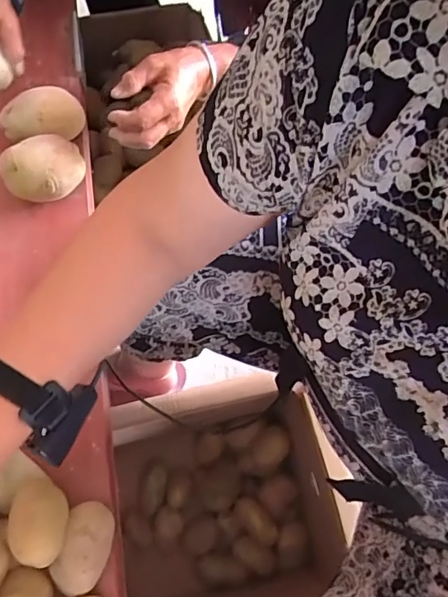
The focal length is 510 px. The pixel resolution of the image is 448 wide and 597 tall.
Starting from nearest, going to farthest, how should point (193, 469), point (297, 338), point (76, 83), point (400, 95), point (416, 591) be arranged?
1. point (400, 95)
2. point (297, 338)
3. point (416, 591)
4. point (76, 83)
5. point (193, 469)

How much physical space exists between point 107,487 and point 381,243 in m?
0.38

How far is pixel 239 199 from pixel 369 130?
0.321ft

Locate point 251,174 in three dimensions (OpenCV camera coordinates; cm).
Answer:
(1.6, -7.4, 30.7)

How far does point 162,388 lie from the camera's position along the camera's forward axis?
2.951ft

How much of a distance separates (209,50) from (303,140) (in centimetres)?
35.1

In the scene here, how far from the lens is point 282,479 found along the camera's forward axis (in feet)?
2.71

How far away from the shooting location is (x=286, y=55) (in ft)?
0.87

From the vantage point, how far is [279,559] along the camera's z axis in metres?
0.78

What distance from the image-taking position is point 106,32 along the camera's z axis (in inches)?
35.77

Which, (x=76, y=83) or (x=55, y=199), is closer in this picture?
(x=55, y=199)

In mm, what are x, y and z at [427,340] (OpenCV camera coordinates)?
(112, 24, 284)

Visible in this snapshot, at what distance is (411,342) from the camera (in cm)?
29.2

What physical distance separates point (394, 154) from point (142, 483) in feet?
2.46

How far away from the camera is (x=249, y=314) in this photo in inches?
21.81

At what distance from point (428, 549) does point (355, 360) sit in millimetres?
263

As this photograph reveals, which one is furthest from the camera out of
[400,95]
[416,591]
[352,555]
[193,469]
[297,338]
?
[193,469]

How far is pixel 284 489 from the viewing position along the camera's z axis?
81.7cm

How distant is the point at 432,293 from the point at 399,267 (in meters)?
0.02

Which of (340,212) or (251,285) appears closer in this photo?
(340,212)

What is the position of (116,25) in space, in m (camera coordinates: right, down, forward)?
(-0.189, -0.480, 0.908)

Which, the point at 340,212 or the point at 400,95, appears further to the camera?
the point at 340,212

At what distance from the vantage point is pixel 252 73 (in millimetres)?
288
